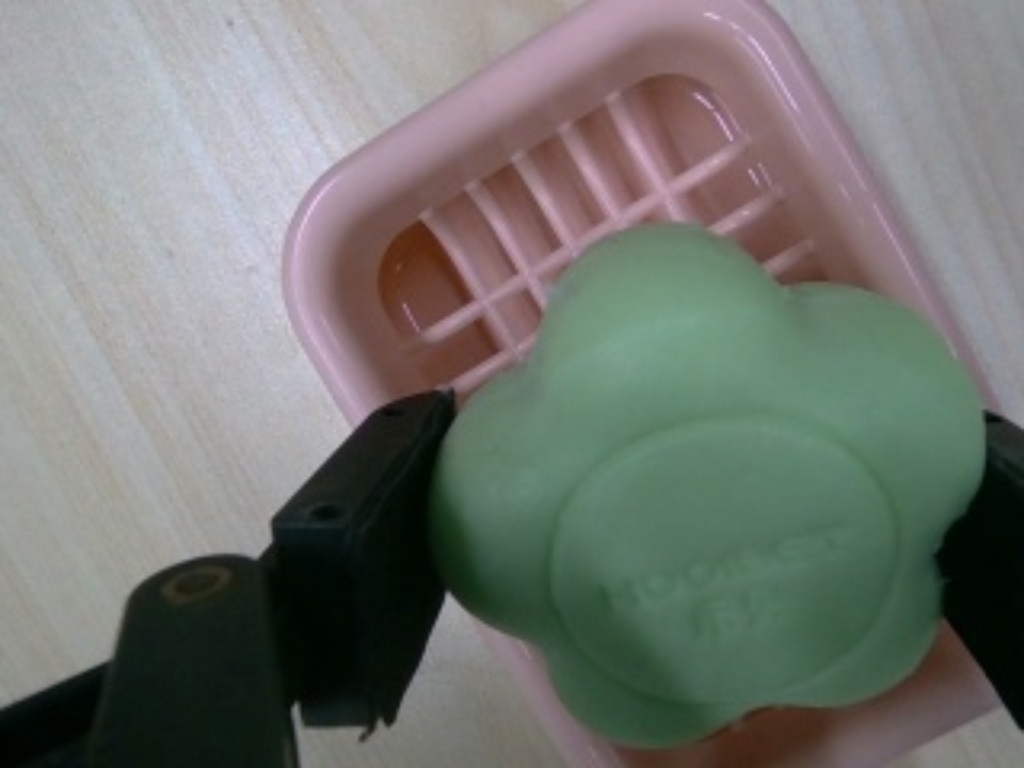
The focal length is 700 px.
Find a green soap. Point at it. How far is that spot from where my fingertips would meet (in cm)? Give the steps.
Where the fingertips would meet: at (665, 424), depth ≈ 11.2 cm
Green soap: at (708, 475), depth ≈ 6.8 cm
Ahead = object depth - fingertip depth = 6.8 - 11.2 = -4.4 cm
Right of the fingertips ≈ 0.1 cm
Down from the fingertips ≈ 0.2 cm
Distance = √(ahead² + right² + down²) = √((-4.4)² + 0.1² + 0.2²) = 4.4 cm
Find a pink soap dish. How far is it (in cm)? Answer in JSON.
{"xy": [654, 116], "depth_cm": 11.4}
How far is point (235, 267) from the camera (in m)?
0.14
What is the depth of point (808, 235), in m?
0.11
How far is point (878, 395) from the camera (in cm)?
6.8
